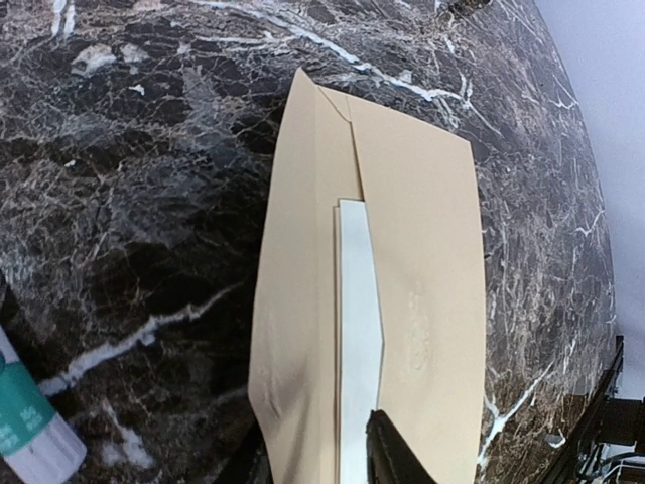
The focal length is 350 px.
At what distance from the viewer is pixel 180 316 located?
4.08 inches

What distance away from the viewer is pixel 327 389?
124 mm

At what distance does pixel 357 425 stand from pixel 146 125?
13.9 centimetres

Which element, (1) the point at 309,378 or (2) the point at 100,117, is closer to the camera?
(2) the point at 100,117

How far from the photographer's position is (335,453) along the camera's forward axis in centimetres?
12.1

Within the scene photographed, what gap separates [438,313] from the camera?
0.525 feet

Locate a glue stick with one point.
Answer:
(25, 424)

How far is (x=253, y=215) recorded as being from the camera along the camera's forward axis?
0.396ft

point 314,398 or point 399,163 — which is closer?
point 314,398

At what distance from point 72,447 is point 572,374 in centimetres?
39.6

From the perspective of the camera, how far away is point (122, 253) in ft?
0.32

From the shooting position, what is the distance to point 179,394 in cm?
10.0

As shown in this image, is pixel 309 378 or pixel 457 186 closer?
pixel 309 378

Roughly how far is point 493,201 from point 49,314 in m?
0.24

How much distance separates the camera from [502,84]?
24.4 cm

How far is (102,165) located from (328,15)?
0.433 ft

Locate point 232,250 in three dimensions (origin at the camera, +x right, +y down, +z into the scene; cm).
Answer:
(-2.8, 0.2, 11.5)

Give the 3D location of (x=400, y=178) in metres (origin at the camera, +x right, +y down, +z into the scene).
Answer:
(0.041, -0.030, 0.158)
